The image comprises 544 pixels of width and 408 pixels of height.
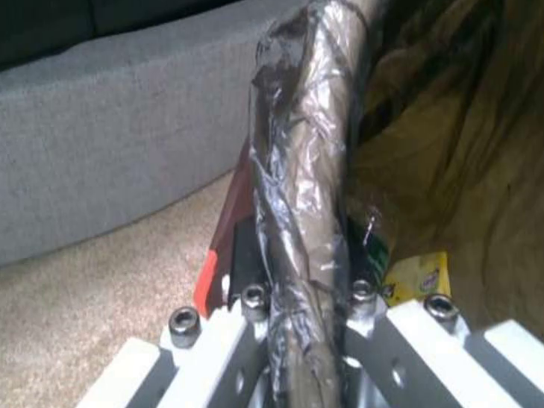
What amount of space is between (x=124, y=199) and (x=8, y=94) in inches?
5.82

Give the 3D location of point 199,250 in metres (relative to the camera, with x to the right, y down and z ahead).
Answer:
(-0.090, 0.044, 0.451)

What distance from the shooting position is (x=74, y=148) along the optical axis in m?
0.381

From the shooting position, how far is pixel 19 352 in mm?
347

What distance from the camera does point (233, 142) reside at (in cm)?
49.2

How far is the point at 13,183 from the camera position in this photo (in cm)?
36.7

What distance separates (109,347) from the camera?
0.368 meters

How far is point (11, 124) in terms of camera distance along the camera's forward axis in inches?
13.21

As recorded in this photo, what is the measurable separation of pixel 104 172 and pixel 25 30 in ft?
0.432

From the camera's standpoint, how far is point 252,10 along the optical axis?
1.432ft

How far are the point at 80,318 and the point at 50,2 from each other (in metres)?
0.236

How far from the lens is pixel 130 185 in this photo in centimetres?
43.1

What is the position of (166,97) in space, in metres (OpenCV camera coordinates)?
(-0.118, -0.089, 0.404)

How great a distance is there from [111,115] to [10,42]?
101 mm

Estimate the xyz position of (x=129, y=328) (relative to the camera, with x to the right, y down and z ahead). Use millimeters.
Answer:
(-151, 99, 383)

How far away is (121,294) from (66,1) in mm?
231

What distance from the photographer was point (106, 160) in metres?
0.406

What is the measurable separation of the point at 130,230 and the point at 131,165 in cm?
6.8
